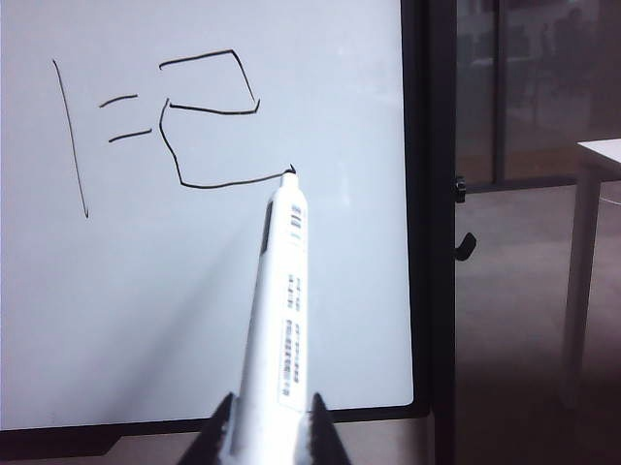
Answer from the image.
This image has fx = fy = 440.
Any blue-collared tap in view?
No.

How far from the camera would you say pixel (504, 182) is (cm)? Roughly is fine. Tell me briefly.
In camera coordinates, pixel (504, 182) has a depth of 298 centimetres.

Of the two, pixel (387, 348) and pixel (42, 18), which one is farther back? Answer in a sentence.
In terms of distance to the camera, between pixel (387, 348) and pixel (42, 18) the larger belongs to pixel (387, 348).

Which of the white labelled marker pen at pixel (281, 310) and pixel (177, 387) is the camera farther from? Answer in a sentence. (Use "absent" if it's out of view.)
Comparing the white labelled marker pen at pixel (281, 310) with pixel (177, 387), the object at greater depth is pixel (177, 387).

